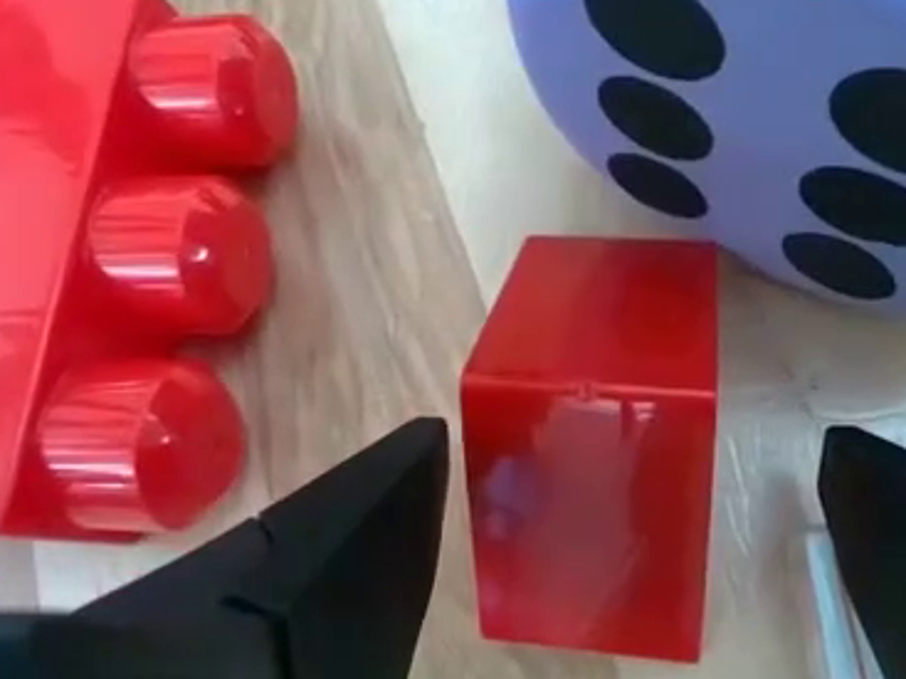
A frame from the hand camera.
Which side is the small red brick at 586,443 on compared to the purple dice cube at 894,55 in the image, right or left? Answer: left
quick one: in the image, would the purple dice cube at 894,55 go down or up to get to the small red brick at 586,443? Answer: down
